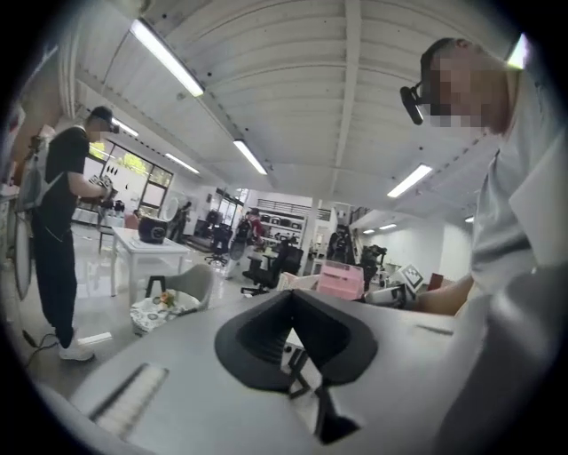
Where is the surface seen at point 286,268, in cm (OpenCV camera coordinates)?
(-2.1, 93.6, 275.8)

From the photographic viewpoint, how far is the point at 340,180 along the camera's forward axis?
10.559 ft

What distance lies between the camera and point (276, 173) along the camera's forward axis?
147.38 inches

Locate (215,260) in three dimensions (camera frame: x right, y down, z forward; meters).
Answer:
(-2.039, 1.025, 3.466)

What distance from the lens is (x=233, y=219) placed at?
4.562 meters

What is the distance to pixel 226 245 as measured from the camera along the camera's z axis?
10.936 ft

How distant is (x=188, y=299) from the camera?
1442 mm

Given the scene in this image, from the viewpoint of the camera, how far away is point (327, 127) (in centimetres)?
173.6

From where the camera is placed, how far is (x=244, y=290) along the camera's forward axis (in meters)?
2.182

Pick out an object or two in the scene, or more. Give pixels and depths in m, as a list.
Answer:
- distant organizer (343,280): 0.744 m

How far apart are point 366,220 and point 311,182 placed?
267.4 cm

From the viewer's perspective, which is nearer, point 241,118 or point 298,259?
point 241,118

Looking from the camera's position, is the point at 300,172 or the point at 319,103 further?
the point at 300,172

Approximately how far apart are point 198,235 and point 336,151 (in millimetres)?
5105

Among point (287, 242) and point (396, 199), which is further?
point (396, 199)

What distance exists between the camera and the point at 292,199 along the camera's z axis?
4656 mm

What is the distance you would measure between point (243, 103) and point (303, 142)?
1216 millimetres

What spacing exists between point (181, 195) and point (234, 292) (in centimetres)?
410.5
